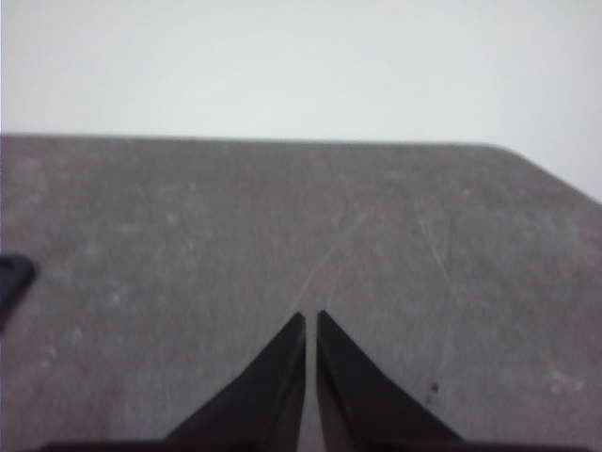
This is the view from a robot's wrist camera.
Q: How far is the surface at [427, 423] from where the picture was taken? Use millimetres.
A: The depth is 70 mm.
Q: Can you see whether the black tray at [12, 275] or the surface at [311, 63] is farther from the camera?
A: Probably the surface at [311, 63].
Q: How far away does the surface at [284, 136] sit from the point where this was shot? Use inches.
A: Close to 28.1 in.
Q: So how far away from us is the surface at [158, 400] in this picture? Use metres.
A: Close to 0.256 m.
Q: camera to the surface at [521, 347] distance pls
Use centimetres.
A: It's roughly 32.3 cm from the lens.
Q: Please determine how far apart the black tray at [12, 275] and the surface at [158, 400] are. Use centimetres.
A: approx 17.7 cm
